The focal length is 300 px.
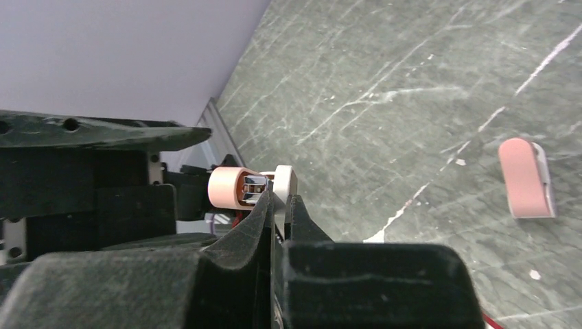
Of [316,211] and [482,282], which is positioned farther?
[316,211]

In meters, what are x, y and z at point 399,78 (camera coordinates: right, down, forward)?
(0.127, -0.104, 0.365)

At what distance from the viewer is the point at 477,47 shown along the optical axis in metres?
0.305

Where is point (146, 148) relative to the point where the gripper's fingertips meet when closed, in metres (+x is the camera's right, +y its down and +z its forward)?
(-0.087, -0.028, 0.035)

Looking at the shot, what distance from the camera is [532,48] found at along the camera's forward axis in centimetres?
27.0

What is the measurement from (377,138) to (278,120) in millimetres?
209

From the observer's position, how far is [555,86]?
0.832ft

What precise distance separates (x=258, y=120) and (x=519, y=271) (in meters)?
0.451

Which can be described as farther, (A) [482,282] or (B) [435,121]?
(B) [435,121]

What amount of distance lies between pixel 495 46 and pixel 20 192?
400 millimetres

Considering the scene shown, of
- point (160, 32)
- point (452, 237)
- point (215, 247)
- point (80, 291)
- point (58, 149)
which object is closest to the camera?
point (80, 291)

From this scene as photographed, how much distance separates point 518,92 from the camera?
27.2 centimetres

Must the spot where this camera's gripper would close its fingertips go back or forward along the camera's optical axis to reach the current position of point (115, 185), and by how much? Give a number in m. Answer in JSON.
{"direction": "forward", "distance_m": 0.051}

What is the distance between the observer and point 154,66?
0.622m

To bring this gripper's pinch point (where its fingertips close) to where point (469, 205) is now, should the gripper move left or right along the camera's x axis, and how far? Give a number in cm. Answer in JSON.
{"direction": "right", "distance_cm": 17.3}

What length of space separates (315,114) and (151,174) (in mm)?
294

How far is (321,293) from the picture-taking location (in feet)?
0.101

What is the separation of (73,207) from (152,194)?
0.152ft

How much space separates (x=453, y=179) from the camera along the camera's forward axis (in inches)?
11.83

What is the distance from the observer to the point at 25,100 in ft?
1.830

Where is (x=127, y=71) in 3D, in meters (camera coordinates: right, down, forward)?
(-0.346, -0.187, 0.604)

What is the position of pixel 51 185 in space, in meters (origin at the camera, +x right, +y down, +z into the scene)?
(-0.147, 0.013, 0.177)

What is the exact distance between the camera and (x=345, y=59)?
435 millimetres

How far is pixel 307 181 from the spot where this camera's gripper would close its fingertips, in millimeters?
301

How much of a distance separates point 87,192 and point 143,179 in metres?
0.035

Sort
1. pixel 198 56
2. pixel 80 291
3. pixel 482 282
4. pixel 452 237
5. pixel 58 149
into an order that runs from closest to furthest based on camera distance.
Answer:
pixel 80 291 < pixel 58 149 < pixel 482 282 < pixel 452 237 < pixel 198 56

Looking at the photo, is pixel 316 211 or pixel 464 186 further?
pixel 316 211
